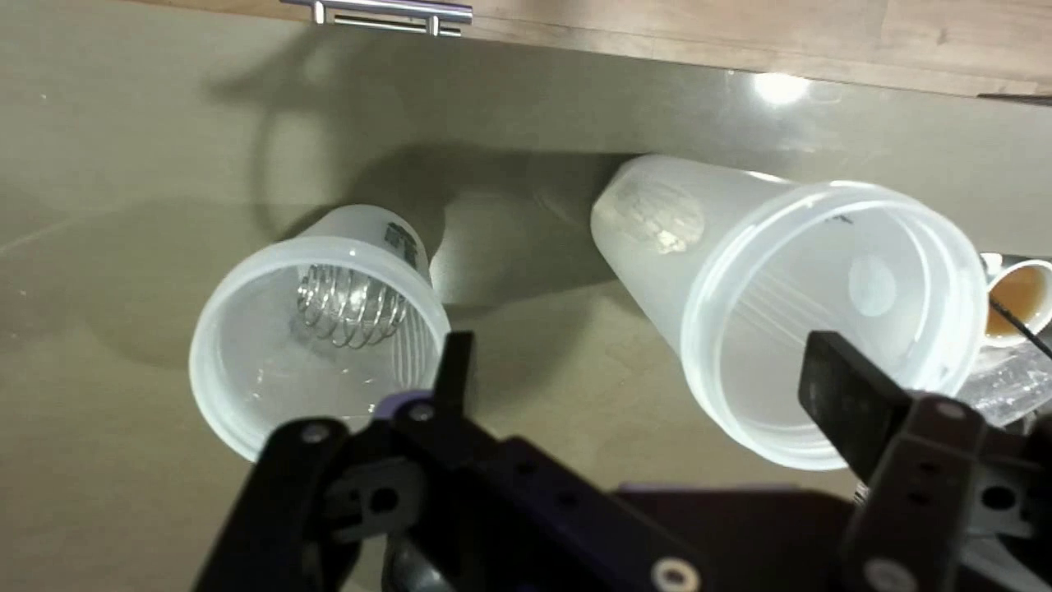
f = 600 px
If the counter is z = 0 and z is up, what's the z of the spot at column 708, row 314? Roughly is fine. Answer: Its height is 17 centimetres.
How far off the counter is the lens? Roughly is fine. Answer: It's 34 centimetres up.
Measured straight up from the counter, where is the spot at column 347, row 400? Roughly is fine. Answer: It's 8 centimetres up.
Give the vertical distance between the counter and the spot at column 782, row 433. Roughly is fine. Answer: Its height is 17 centimetres.
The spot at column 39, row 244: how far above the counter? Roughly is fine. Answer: Its height is 0 centimetres.
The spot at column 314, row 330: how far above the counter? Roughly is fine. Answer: Its height is 4 centimetres.
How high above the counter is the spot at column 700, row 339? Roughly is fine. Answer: Its height is 17 centimetres.
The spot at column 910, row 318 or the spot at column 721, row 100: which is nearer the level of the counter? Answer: The spot at column 721, row 100 is lower.
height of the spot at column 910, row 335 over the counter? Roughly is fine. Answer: Its height is 16 centimetres.
